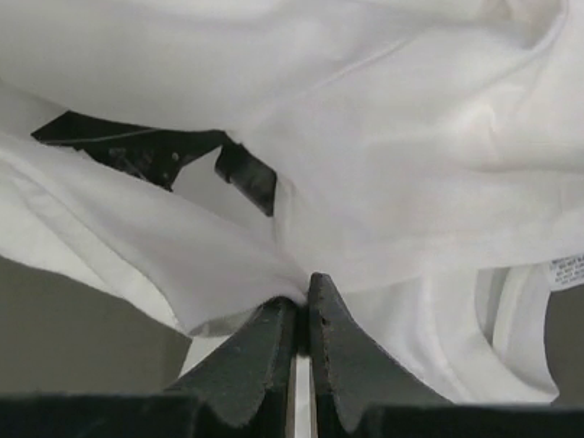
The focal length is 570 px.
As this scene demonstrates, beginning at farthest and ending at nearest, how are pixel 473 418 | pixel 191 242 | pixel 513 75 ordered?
pixel 513 75, pixel 191 242, pixel 473 418

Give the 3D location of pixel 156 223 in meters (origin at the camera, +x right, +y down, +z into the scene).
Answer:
(-0.036, 0.001, 0.152)

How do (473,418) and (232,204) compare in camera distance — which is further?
(232,204)

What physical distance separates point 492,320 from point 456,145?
0.291 feet

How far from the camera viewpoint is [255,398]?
0.07 meters

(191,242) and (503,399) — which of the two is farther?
(503,399)

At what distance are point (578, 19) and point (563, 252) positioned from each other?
9.9 cm

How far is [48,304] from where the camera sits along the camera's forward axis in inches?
10.37

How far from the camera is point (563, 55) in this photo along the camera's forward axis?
237mm

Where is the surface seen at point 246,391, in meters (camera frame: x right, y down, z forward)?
(-0.006, 0.023, 0.077)

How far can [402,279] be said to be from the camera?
0.868ft

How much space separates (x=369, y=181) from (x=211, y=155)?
0.07 m

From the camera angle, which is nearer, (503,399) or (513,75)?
(513,75)

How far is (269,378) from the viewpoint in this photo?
3.28 inches

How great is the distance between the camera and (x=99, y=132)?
24.9cm

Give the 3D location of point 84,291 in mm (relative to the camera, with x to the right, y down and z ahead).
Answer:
(-94, 33, 263)

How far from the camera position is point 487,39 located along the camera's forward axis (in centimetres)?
23.0

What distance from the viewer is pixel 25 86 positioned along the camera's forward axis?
0.24 meters

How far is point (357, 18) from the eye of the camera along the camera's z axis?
24.4 centimetres

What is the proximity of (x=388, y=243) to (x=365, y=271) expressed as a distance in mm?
17

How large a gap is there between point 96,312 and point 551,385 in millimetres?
229

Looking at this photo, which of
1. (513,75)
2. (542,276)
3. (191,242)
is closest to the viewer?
(191,242)
